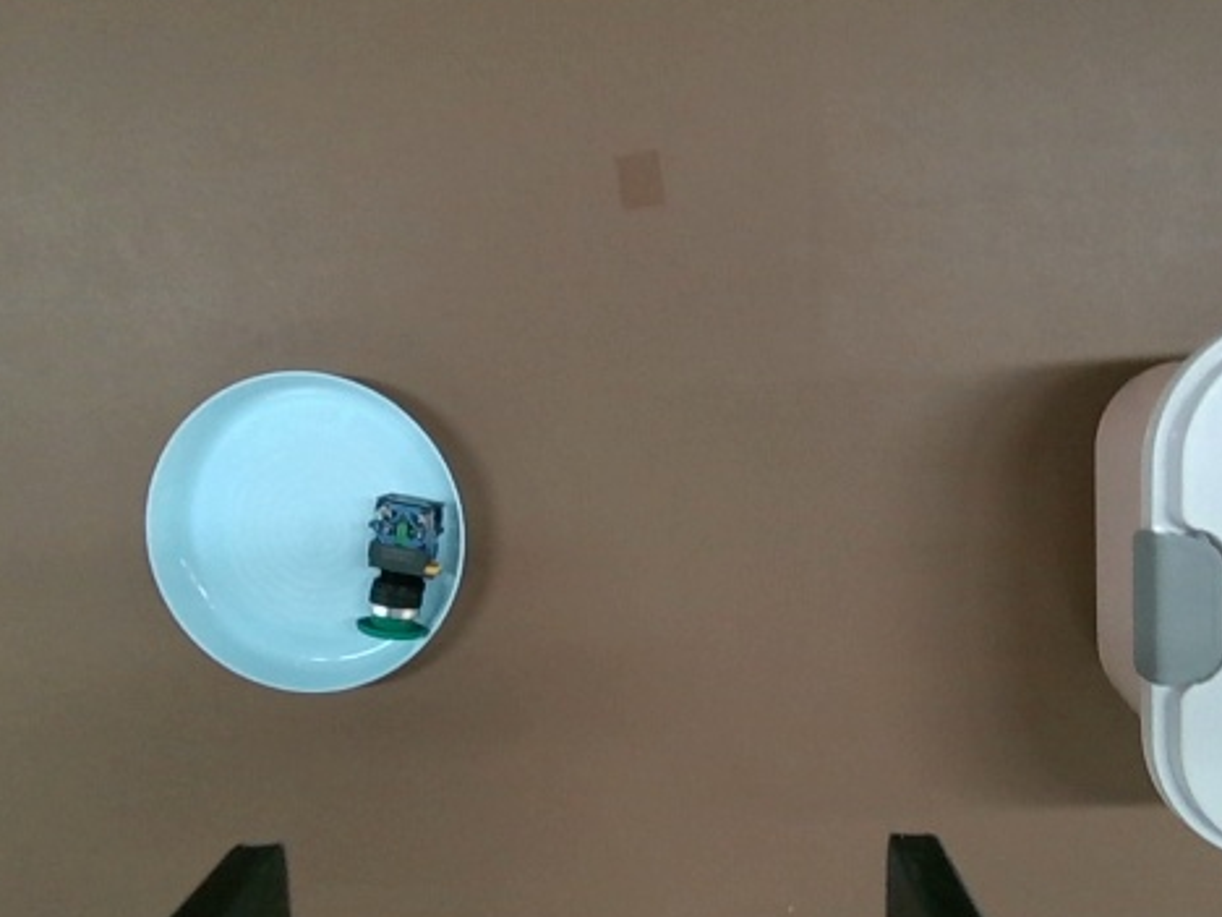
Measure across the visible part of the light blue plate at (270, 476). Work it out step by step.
Actual size ~ 18.2 cm
Edge pixels: (305, 374), (305, 691)
Size in pixels = 691 - 374 = 317 px
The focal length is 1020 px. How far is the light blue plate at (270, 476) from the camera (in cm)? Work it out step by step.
Depth = focal length * actual size / size in pixels = 1020 * 18.2 / 317 = 58.6 cm
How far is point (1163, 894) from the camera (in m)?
0.587
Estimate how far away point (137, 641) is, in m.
0.603
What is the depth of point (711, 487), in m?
0.573
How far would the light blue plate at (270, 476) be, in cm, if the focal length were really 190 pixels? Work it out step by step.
Depth = focal length * actual size / size in pixels = 190 * 18.2 / 317 = 10.9 cm
